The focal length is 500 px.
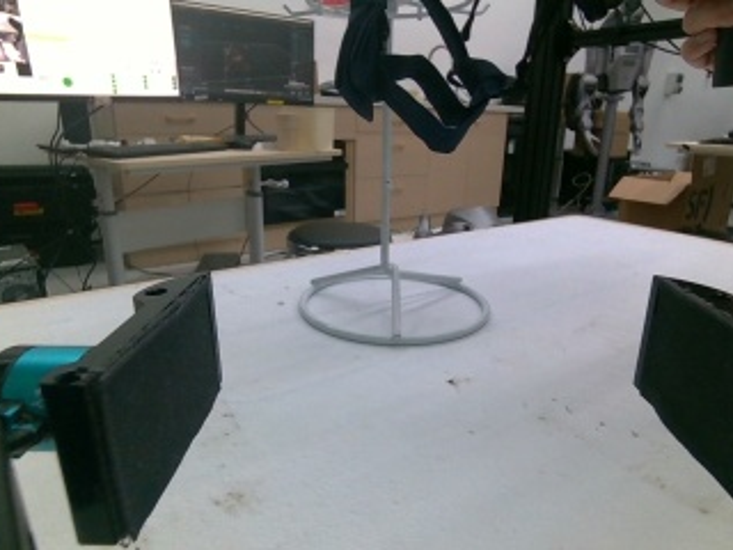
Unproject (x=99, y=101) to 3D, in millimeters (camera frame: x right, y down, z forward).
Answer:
(-826, -536, 1552)

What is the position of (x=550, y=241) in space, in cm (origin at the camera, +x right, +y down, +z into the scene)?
(21.3, -3.8, 56.8)

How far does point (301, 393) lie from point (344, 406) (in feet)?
0.084

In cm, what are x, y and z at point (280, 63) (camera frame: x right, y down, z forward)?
(-33.3, -82.6, 194.3)

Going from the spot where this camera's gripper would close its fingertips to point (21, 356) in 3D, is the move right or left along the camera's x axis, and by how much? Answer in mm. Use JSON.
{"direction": "left", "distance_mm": 63}

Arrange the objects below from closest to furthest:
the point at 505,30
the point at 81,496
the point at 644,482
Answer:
the point at 81,496 → the point at 644,482 → the point at 505,30

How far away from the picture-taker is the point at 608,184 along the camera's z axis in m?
3.499

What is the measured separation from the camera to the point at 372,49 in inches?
9.34

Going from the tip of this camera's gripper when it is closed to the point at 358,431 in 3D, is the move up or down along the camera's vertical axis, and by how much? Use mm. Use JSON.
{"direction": "down", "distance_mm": 63}

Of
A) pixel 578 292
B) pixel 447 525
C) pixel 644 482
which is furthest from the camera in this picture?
pixel 578 292

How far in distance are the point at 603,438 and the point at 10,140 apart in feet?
10.598

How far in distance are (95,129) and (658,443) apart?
273.0cm

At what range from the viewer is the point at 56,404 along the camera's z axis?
0.059 m

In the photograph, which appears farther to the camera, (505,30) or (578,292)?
(505,30)

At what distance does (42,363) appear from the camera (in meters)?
0.072

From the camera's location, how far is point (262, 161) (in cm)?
155.8

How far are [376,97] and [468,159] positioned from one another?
3.409 metres

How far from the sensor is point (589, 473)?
0.198 metres

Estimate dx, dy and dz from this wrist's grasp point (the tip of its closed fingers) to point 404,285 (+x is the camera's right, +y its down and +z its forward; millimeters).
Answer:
(19, 1, 301)

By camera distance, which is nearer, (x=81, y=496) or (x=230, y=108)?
(x=81, y=496)

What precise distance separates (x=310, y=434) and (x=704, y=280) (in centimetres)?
40.1

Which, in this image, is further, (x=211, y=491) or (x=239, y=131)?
(x=239, y=131)

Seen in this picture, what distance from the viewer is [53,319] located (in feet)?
1.105

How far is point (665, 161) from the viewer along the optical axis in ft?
13.427

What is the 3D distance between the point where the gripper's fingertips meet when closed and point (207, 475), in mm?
132

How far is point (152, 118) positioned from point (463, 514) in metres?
2.579

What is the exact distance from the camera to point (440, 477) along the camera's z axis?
0.195 meters
